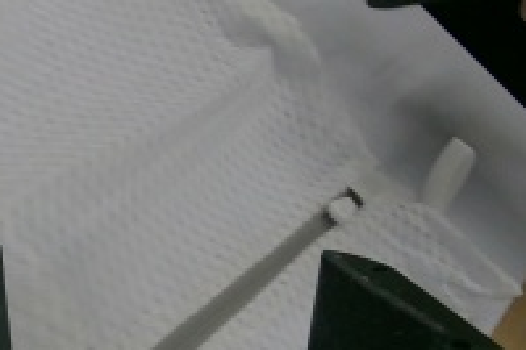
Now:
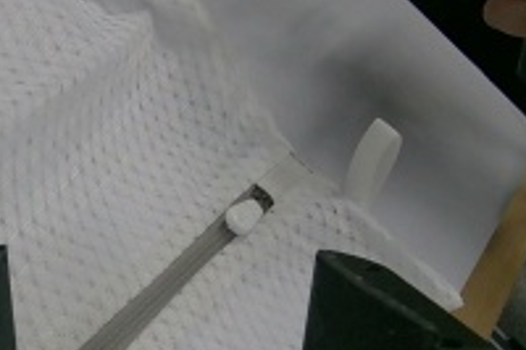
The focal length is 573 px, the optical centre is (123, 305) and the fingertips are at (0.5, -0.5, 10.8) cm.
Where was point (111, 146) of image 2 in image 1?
[233, 152]
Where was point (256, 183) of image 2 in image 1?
[350, 186]
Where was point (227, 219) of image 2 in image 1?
[329, 210]
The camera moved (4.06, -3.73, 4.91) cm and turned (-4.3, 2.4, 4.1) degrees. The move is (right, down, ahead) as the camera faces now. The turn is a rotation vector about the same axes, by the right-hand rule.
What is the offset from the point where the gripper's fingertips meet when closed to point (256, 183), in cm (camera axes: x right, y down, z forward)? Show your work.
Same point in image 1: (350, 186)
Lens distortion: small
Without the rotation = (350, 186) rotated by (4.3, -2.4, -4.1) degrees = (316, 127)
Disparity in x = 316 - 256 = 60 px
Pixels from centre = 316 - 123 = 193 px
Depth = (focal length * move right - pixels from centre * move ahead) / disparity = (573 * 4.06 - 193 * 4.91) / 60 = (2326.38 - 947.63) / 60 = 1378.75 / 60 = 23.0 cm
Right of the camera = (x - centre x) * depth / focal length = (256 - 123) * 23.0 / 573 = 5.3 cm
Down from the camera = (y - centre y) * depth / focal length = (183 - 305) * 23.0 / 573 = -4.9 cm
Offset = (right, down, depth) - fingertips = (5.3, -4.9, 23.0) - (0.5, -0.5, 10.8) = (4.8, -4.4, 12.2) cm
Between the fingers? no
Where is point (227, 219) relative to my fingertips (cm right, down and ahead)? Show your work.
Same point in image 1: (329, 210)
Lens distortion: small
Without the rotation = (329, 210) rotated by (4.3, -2.4, -4.1) degrees = (297, 153)
Disparity in x = 297 - 227 = 70 px
Pixels from centre = 297 - 123 = 174 px
Depth = (focal length * move right - pixels from centre * move ahead) / disparity = (573 * 4.06 - 174 * 4.91) / 70 = (2326.38 - 854.34) / 70 = 1472.04 / 70 = 21.0 cm
Right of the camera = (x - centre x) * depth / focal length = (227 - 123) * 21.0 / 573 = 3.8 cm
Down from the camera = (y - centre y) * depth / focal length = (219 - 305) * 21.0 / 573 = -3.2 cm
Offset = (right, down, depth) - fingertips = (3.8, -3.2, 21.0) - (0.5, -0.5, 10.8) = (3.3, -2.7, 10.2) cm
Between the fingers? no
